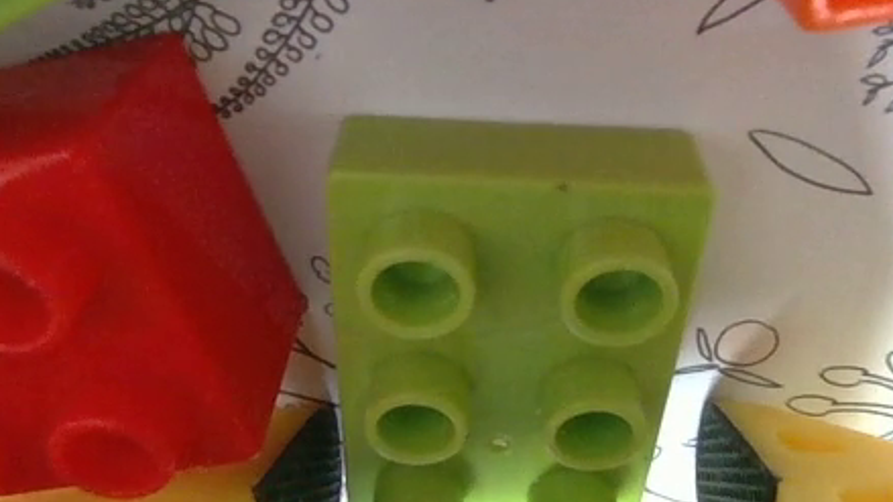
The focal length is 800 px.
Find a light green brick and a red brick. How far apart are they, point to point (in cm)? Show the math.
Light green brick: pixel (513, 311), depth ≈ 7.0 cm
Red brick: pixel (45, 311), depth ≈ 5.7 cm
Offset across the image ≈ 3.4 cm
Depth offset = 7.0 - 5.7 = 1.3 cm
Straight-line distance = √(offset across the image² + depth offset²) = √(3.4² + 1.3²) = 3.6 cm
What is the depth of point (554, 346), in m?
0.072
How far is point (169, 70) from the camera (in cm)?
6.4
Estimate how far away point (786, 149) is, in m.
0.072
